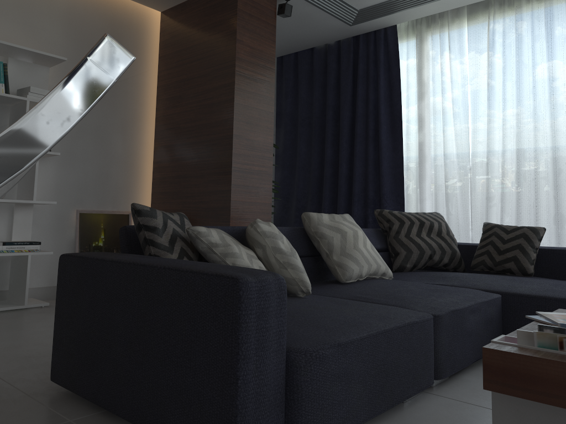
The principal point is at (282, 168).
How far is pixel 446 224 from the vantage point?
11.7ft

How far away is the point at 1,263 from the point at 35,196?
576 millimetres

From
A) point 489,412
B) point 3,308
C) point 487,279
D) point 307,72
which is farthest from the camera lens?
point 307,72

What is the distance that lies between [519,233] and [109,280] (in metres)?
2.69

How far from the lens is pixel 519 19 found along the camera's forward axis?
4027mm

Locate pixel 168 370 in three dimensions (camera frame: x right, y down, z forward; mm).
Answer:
(-318, 562, 1354)

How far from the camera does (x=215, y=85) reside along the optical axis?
12.8 feet

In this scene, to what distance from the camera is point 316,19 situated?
462 centimetres

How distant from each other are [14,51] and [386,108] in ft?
10.5

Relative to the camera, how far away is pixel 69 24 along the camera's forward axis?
4002 mm

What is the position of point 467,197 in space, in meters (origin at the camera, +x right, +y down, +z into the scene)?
(1.59, 0.25, 4.20)

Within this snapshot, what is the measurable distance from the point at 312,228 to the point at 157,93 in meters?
2.41

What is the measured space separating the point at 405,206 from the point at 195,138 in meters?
2.04

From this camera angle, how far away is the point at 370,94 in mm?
4848

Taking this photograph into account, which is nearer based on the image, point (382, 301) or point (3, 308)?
point (382, 301)

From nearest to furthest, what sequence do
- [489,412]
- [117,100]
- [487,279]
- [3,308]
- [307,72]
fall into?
[489,412], [487,279], [3,308], [117,100], [307,72]

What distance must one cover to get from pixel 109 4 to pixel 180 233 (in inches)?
123

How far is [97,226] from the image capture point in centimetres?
407

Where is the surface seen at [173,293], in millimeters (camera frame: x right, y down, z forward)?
(-307, 351, 1371)

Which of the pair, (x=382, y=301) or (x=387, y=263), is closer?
(x=382, y=301)

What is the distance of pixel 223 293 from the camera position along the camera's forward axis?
1240mm

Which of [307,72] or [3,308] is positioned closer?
[3,308]

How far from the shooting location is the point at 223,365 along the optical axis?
1.21 metres
